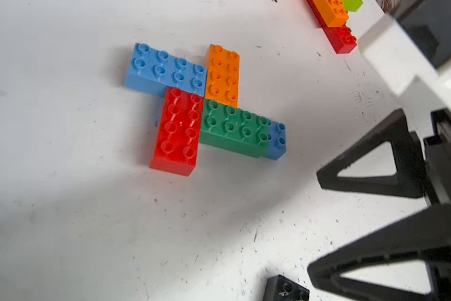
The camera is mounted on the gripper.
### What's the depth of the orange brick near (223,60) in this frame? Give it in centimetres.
30.6

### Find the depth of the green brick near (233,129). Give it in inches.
10.7

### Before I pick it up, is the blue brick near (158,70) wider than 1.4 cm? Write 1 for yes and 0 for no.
1

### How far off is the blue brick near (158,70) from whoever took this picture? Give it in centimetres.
26.3

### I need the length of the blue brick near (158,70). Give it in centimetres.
6.2

